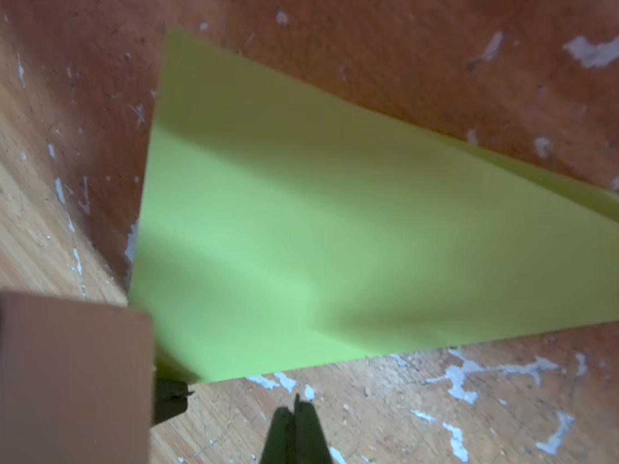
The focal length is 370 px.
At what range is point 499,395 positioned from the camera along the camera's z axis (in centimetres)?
11.2

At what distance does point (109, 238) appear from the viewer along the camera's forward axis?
0.506 ft

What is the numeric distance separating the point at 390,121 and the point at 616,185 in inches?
2.06

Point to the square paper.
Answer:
(348,246)

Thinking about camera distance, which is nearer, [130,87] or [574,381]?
[574,381]

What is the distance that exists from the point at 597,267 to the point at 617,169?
0.86 inches

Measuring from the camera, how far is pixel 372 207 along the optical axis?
0.106 meters

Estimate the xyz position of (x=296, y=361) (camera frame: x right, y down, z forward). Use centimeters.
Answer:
(-0.5, 4.3, 13.5)

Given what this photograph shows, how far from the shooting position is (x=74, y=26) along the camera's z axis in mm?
127

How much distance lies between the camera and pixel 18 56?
0.142 metres

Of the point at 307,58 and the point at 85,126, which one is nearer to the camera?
the point at 307,58

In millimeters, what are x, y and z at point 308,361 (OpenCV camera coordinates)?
(-1, 43, 133)

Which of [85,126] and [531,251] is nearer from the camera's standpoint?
[531,251]

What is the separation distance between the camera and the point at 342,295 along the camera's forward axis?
119mm

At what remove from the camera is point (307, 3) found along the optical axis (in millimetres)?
97

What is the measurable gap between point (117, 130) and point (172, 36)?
0.042 meters

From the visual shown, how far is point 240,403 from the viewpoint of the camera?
154 millimetres
